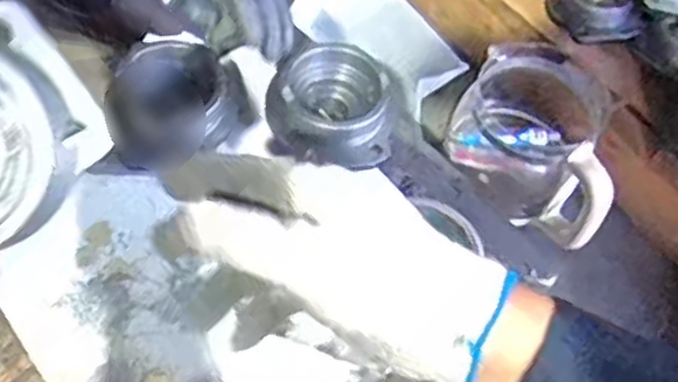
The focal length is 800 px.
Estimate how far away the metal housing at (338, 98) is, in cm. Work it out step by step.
Endpoints: (265, 105), (396, 105)
Physical span: about 10.3 cm
Span in the image = 396 - 265 = 131 px
Depth = focal length * physical span / span in the image = 800 * 10.3 / 131 = 62.9 cm
